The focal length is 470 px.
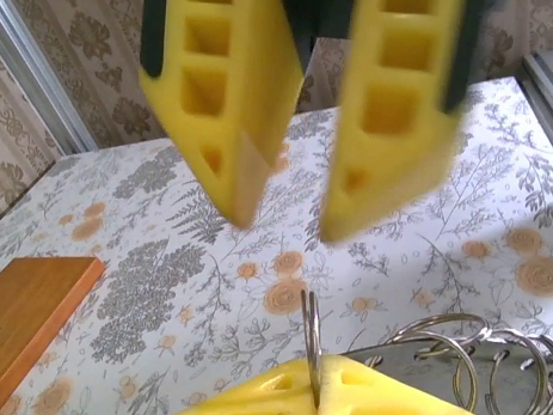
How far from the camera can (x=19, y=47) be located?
0.724 meters

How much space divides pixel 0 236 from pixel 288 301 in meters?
0.445

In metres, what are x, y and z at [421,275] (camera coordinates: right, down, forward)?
(0.117, 0.055, 0.368)

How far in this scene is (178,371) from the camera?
365mm

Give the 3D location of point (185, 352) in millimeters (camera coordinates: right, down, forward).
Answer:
(-72, 116, 379)

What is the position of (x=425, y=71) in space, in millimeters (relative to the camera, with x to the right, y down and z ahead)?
(30, -27, 91)

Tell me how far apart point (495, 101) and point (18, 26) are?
27.05 inches

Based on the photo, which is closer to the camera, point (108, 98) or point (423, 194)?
point (423, 194)

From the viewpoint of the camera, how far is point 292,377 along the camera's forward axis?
0.083m

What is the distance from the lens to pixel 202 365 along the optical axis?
0.364 metres

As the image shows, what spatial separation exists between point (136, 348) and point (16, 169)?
46.5 centimetres

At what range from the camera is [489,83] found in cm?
58.4

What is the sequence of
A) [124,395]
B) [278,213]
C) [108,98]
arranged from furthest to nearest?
[108,98] > [278,213] > [124,395]

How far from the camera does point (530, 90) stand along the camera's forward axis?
549mm

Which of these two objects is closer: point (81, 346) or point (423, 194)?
point (423, 194)

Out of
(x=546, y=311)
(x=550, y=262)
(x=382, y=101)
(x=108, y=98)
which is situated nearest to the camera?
(x=382, y=101)

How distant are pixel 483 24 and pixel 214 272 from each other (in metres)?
0.388

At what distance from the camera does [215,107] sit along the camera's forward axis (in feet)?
0.363

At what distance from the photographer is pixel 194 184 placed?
0.592 meters

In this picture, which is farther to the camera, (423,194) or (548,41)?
(548,41)

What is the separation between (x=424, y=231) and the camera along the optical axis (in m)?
0.406

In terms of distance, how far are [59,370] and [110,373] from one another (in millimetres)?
55

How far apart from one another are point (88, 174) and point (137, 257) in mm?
266
